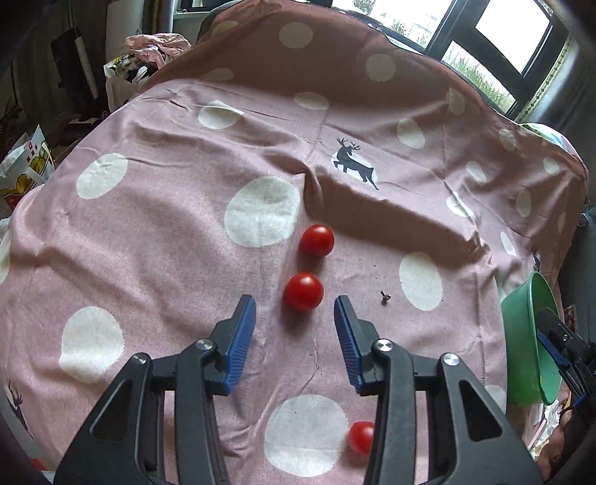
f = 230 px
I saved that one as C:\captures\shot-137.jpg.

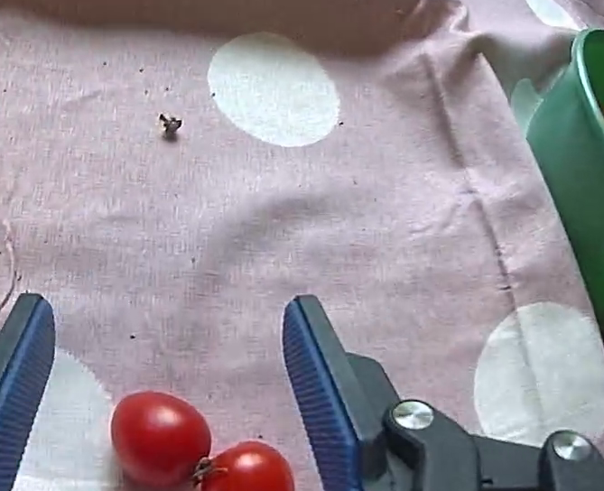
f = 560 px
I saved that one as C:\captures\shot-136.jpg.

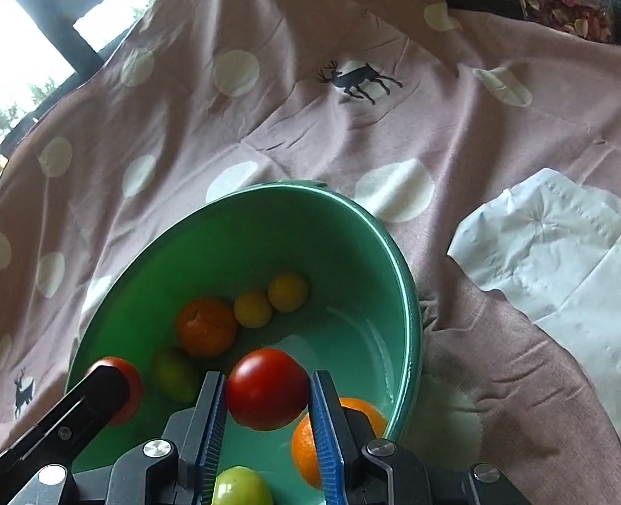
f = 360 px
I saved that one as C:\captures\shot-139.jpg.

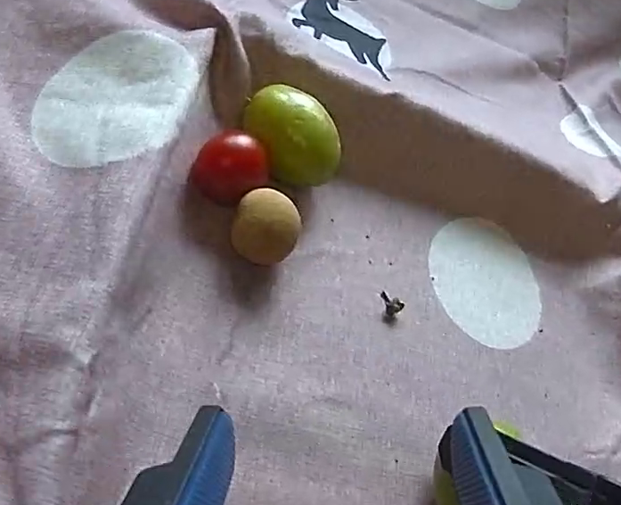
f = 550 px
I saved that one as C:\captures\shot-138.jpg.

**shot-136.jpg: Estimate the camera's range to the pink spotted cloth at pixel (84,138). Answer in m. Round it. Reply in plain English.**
The distance from the camera to the pink spotted cloth at pixel (84,138) is 0.20 m.

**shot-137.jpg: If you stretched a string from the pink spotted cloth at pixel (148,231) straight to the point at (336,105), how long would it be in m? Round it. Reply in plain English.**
The point at (336,105) lies at a distance from the pink spotted cloth at pixel (148,231) of about 0.38 m.

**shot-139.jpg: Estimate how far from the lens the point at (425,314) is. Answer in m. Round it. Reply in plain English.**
The point at (425,314) sits 0.18 m from the camera.

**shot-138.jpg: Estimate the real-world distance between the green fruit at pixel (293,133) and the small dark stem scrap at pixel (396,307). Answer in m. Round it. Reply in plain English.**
Taking depth into account, the green fruit at pixel (293,133) and the small dark stem scrap at pixel (396,307) are 0.08 m apart.

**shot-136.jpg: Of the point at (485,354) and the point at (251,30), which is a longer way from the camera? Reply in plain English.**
Comparing the point at (251,30) and the point at (485,354), the more distant object is the point at (251,30).

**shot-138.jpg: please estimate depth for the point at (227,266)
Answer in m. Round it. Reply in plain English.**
The scene depth at the point at (227,266) is 0.20 m.

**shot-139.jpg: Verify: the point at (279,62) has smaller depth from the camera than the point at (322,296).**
nope

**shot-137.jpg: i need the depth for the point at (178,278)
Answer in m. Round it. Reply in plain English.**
Seen from the camera, the point at (178,278) lies at a depth of 0.15 m.

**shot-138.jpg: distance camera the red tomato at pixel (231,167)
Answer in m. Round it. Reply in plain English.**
Seen from the camera, the red tomato at pixel (231,167) lies at a depth of 0.20 m.

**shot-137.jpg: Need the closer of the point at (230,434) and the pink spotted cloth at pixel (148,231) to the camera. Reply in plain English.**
Comparing the point at (230,434) with the pink spotted cloth at pixel (148,231), the nearer to the camera is the point at (230,434).

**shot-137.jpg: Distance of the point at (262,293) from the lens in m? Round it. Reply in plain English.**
The point at (262,293) lies at roughly 0.14 m from the camera.

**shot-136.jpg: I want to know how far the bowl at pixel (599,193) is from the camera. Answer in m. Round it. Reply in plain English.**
Along the camera's viewing axis, the bowl at pixel (599,193) is 0.22 m out.

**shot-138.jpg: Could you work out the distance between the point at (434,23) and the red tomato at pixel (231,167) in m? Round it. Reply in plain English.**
The distance of the point at (434,23) from the red tomato at pixel (231,167) is about 0.24 m.

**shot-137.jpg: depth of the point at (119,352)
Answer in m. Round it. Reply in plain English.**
The distance from the camera to the point at (119,352) comes out to 0.11 m.

